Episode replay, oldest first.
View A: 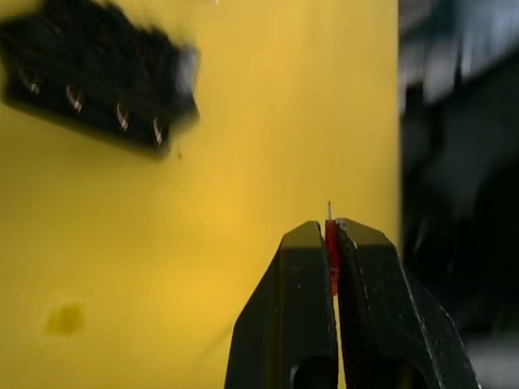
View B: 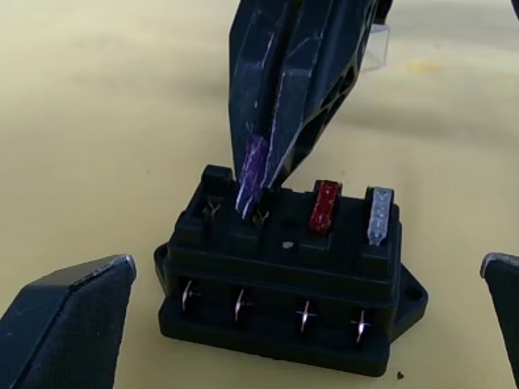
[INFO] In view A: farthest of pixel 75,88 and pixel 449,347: pixel 75,88
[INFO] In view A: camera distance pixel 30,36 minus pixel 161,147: -2.5cm
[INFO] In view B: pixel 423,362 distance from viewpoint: 14.3cm
